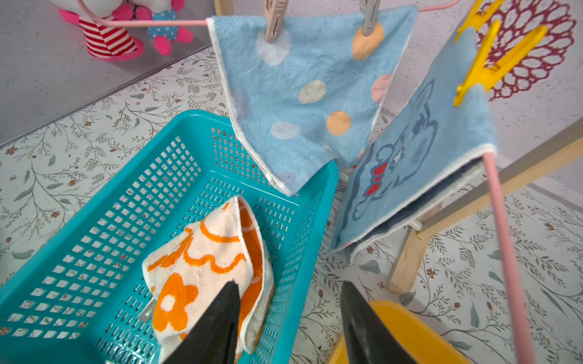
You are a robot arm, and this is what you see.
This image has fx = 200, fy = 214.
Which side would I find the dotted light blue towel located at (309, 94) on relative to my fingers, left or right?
Right
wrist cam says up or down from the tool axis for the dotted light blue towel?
Up
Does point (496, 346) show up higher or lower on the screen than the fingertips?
Lower
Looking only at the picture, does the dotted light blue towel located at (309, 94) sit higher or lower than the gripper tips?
Higher
